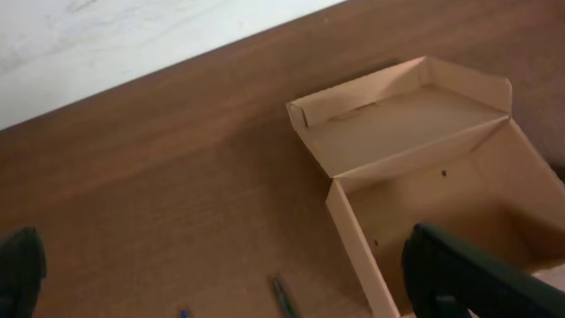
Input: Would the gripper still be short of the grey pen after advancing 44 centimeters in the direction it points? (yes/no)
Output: no
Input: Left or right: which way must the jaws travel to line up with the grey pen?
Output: right
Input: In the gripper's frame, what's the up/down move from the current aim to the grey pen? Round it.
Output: down: 31 centimeters
